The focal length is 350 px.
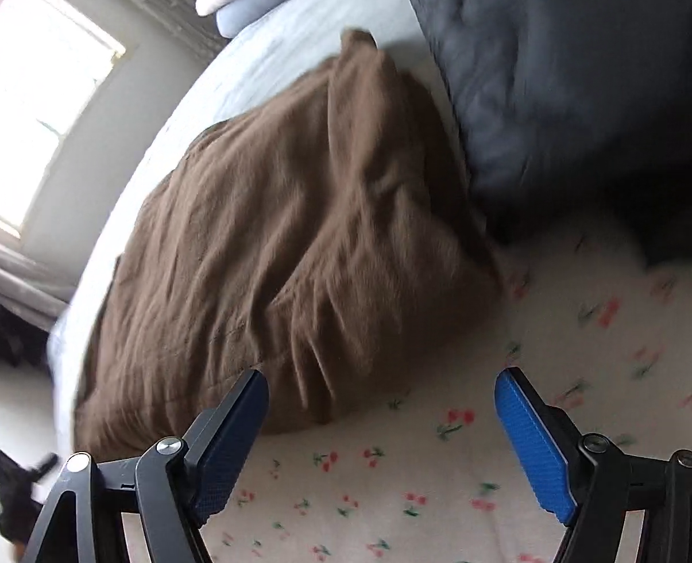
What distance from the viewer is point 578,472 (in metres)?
0.057

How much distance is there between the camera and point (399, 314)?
5.00 inches

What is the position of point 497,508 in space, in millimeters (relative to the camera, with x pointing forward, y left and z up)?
(109, -57, -90)

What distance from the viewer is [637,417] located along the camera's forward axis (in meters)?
0.092

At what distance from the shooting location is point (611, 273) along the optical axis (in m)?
0.118

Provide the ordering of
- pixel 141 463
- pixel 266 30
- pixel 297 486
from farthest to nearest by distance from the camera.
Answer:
pixel 266 30 > pixel 297 486 > pixel 141 463

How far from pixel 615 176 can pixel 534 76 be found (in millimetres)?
49

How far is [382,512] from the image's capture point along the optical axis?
0.137 m

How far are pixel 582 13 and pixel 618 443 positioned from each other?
0.517 ft

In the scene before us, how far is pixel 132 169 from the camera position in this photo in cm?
188.8

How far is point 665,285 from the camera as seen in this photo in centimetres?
10.0

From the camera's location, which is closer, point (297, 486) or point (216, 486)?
point (216, 486)

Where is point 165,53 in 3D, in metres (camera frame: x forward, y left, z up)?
(1.733, 1.216, 1.448)

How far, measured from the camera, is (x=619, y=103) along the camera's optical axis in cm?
7.2

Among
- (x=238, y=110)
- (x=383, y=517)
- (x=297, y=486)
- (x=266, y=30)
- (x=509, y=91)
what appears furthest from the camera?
(x=266, y=30)

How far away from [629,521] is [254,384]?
148mm

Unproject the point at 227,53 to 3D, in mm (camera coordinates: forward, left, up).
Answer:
(1069, 465, 834)

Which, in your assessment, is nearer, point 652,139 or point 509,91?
point 652,139

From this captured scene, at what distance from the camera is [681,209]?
0.075m

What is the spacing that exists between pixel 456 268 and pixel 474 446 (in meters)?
0.073

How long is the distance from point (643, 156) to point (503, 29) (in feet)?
0.283

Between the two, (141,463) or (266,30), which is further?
(266,30)

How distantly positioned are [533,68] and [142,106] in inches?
94.94
